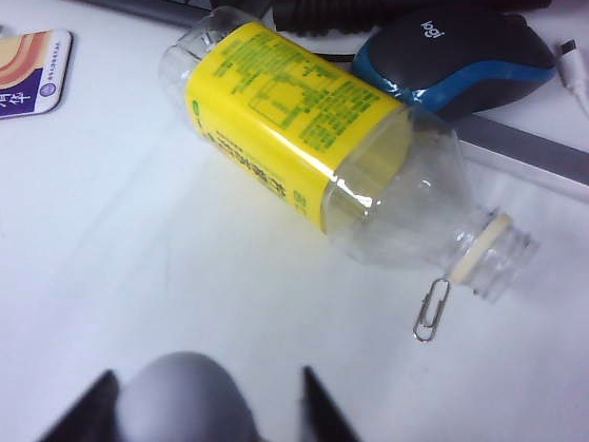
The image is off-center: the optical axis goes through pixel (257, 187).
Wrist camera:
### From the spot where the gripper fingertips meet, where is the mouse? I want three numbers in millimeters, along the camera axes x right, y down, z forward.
(93, -92, 113)

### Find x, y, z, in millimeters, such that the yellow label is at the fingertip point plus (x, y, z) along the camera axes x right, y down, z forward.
(19, -67, 97)

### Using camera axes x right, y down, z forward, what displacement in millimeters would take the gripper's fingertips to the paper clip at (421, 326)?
(77, 21, 104)

